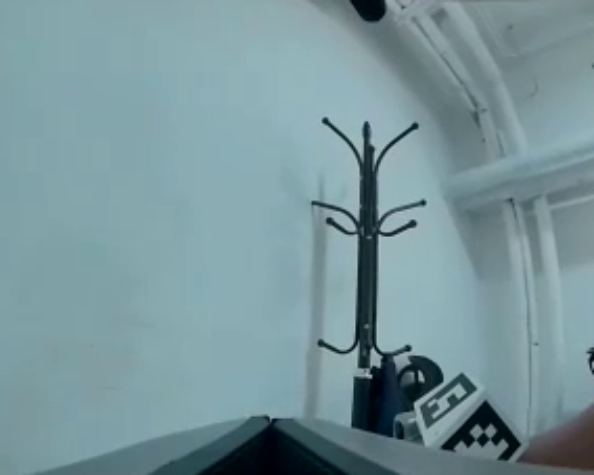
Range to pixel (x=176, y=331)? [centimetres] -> Approximately 66.5 centimetres.
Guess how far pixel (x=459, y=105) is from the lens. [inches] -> Approximately 90.4 inches.
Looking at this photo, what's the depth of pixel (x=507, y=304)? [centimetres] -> Approximately 186.2 centimetres.
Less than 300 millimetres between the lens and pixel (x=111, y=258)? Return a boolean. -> False
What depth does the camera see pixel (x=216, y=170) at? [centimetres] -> Approximately 84.4 centimetres.
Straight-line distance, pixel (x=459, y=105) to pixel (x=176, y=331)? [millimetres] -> Approximately 2578 millimetres.
